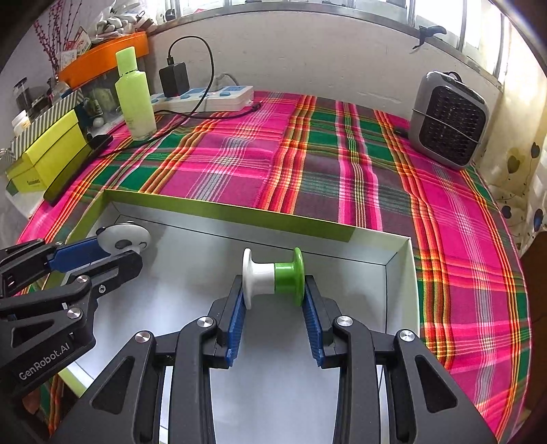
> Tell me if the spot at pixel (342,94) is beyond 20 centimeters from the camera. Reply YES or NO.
YES
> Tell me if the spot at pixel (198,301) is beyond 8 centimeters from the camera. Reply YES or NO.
YES
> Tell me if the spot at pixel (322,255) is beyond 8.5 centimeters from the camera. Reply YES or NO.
YES
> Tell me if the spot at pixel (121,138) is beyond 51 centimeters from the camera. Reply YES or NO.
NO
